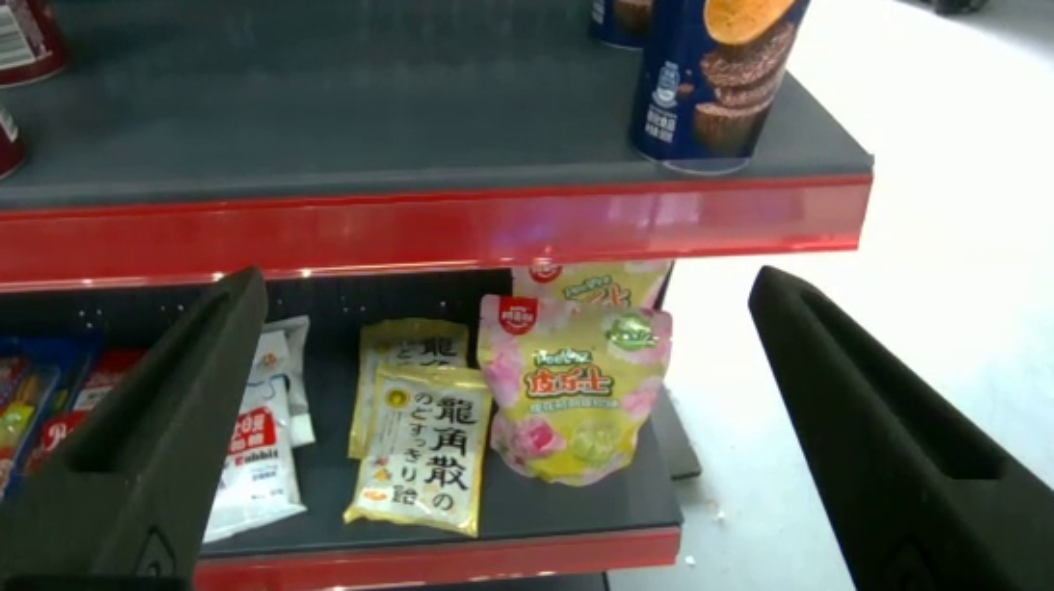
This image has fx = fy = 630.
The yellow-white packet at 422,466 is roughly 5 inches across.
The photo places the yellow-white packet at 422,466 at a depth of 26 inches.
